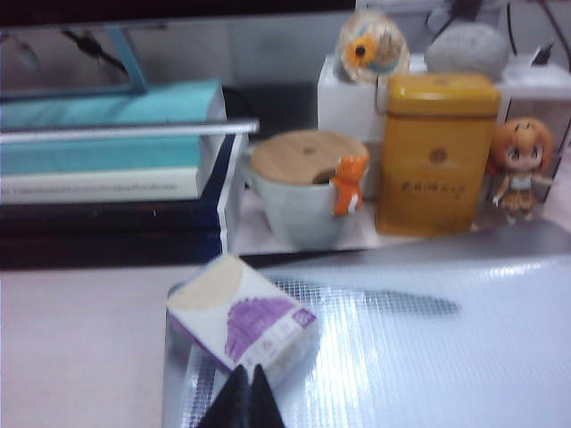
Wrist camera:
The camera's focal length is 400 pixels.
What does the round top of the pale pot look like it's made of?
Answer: Wood, by the look of it
lateral delta fingertips to the point at (428, 340)
Answer: 8.8 cm right.
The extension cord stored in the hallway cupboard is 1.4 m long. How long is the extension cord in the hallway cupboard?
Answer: 1.4 m
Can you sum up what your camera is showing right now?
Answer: A white and purple box sits on a silvery surface, with a pot, a yellow-orange canister, a small orange-haired figurine and some teal and white items on a shelf lined up behind it.
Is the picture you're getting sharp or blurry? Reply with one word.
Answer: Blurry
how far in front of the tool tip is the point at (428, 340), along the approach
Answer: 10.5 cm.
